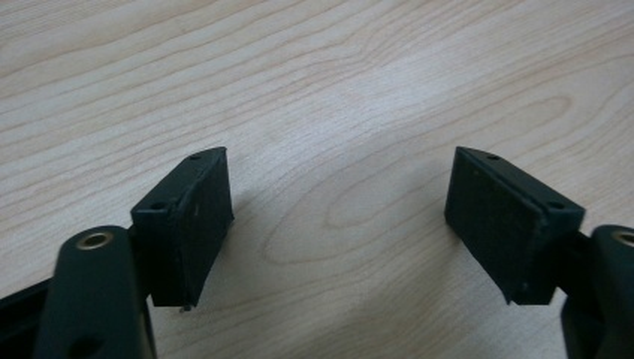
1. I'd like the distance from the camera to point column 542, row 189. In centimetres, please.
6.6
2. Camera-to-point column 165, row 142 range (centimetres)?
11.4
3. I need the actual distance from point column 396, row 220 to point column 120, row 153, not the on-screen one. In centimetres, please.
9.7
